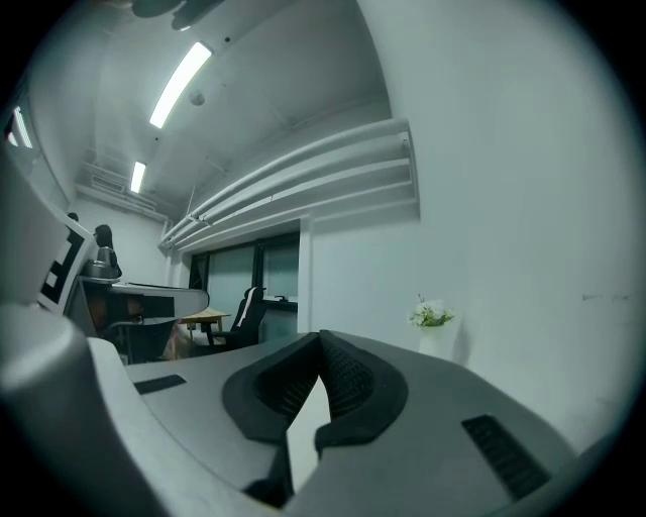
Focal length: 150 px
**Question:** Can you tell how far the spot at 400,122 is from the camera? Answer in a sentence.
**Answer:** It's roughly 26.2 inches from the lens.

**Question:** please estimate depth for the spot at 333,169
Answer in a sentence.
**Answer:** I'd say 42.7 inches.

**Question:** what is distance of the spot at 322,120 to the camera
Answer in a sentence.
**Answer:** That's 61.3 inches.

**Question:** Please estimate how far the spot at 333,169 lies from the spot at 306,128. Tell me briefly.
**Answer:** Close to 46.0 inches.

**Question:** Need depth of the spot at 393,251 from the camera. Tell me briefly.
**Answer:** Roughly 42.1 inches from the viewpoint.

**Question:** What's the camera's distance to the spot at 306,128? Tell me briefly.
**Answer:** Roughly 64.8 inches.

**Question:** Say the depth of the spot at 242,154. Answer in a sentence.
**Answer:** The depth is 84.2 inches.

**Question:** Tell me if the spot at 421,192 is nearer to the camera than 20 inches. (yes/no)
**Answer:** no

